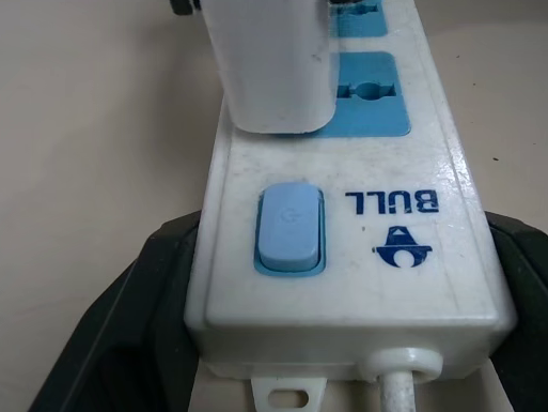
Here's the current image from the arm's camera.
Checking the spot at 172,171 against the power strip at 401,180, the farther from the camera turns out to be the spot at 172,171.
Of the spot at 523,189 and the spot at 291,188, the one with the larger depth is the spot at 523,189.
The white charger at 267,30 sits seven centimetres from the camera.
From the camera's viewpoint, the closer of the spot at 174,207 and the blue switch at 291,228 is the blue switch at 291,228.
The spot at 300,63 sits eight centimetres from the camera.
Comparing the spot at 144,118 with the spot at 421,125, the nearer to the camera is the spot at 421,125.
